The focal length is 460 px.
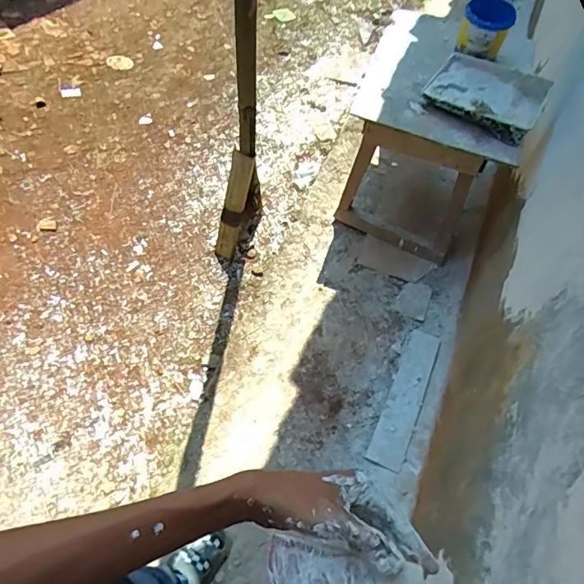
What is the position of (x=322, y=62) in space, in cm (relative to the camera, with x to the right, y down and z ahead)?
(17.1, -127.3, 256.6)

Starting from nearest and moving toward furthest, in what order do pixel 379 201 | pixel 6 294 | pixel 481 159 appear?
pixel 481 159 → pixel 6 294 → pixel 379 201

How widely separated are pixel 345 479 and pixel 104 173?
193.1 cm

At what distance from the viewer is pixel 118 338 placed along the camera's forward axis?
1633 mm

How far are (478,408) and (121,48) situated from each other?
244.1cm

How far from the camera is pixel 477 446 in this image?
1.07m

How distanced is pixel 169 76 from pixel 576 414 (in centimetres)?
232.9

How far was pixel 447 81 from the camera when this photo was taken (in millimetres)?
1532

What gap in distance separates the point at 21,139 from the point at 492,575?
7.814ft

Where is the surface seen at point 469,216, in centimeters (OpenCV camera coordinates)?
(73.6, -31.3, 192.4)

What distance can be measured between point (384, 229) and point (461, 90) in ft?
1.83

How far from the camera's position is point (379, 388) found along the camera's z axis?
1558mm

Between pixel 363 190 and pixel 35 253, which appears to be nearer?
pixel 35 253

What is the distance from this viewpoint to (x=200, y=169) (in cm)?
203.5

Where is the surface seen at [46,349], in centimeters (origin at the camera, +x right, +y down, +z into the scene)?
(-84.4, 19.7, 159.3)

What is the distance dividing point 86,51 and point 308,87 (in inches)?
47.03

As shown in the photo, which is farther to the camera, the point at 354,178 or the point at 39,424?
the point at 354,178

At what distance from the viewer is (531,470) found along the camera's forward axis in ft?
2.68

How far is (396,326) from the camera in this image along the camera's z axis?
1.66 meters

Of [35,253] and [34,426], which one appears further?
[35,253]

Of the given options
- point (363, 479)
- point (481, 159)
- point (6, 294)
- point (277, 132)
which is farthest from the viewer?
point (277, 132)

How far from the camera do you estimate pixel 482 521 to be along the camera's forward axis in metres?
0.90

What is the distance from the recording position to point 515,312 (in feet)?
3.87
